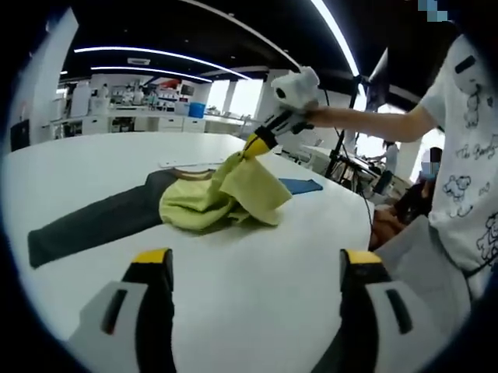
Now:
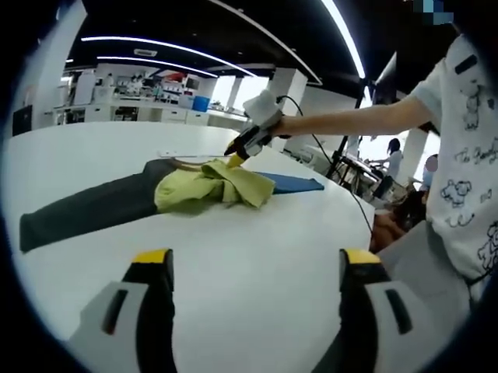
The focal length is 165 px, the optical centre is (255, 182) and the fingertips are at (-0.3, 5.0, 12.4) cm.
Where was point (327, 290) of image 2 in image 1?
[328, 290]
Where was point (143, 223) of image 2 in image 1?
[147, 234]
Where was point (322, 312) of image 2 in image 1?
[323, 313]
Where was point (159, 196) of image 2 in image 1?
[163, 207]
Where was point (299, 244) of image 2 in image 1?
[299, 245]
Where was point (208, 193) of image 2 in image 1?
[210, 202]
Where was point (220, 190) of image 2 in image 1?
[221, 199]
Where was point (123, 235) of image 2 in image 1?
[130, 246]
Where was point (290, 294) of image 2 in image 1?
[292, 295]
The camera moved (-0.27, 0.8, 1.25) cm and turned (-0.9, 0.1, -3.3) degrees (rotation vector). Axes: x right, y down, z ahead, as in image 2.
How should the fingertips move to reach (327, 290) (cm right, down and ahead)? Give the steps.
Same point in image 1: (328, 290)
Lens distortion: too large to triangulate
Estimated depth ≈ 19.8 cm
Right of the camera ≈ 11.4 cm
Down from the camera ≈ 16.9 cm
From the fingertips = (right, down, depth) - fingertips = (11.4, 16.9, 19.8) - (-0.3, 5.0, 12.4) = (11.7, 11.9, 7.4) cm
Would the fingertips close on that exact spot? no
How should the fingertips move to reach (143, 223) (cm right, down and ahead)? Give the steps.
Same point in image 1: (147, 234)
Lens distortion: too large to triangulate
Estimated depth ≈ 21.0 cm
Right of the camera ≈ -17.7 cm
Down from the camera ≈ 6.5 cm
From the fingertips = (right, down, depth) - fingertips = (-17.7, 6.5, 21.0) - (-0.3, 5.0, 12.4) = (-17.4, 1.5, 8.6) cm
Would the fingertips close on that exact spot? no
